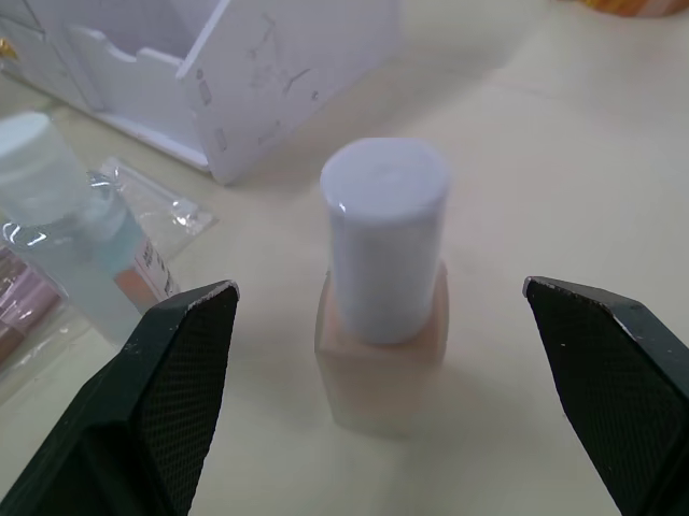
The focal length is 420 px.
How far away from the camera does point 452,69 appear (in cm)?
29.7

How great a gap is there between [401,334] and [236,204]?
6.00 inches

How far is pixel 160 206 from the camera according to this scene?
22.8 cm

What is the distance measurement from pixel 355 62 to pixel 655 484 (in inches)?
11.29

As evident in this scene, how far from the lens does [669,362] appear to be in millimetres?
62

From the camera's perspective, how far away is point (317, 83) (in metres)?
0.268

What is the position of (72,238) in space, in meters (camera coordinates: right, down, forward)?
(-0.074, -0.004, 0.113)

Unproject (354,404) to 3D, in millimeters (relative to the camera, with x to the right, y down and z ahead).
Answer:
(2, 48, 133)

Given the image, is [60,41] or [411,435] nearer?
[411,435]

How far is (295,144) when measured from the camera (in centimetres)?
25.7

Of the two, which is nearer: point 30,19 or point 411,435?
point 411,435

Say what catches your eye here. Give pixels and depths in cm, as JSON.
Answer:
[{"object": "white cylindrical cap", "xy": [384, 296], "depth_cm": 8.6}]

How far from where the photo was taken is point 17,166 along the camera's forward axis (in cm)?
9.6

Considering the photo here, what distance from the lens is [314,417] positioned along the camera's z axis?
15.2 cm

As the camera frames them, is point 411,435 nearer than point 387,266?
No

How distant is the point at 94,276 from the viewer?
0.123m

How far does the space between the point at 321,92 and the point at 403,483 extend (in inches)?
9.00

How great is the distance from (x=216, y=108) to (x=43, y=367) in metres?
0.139
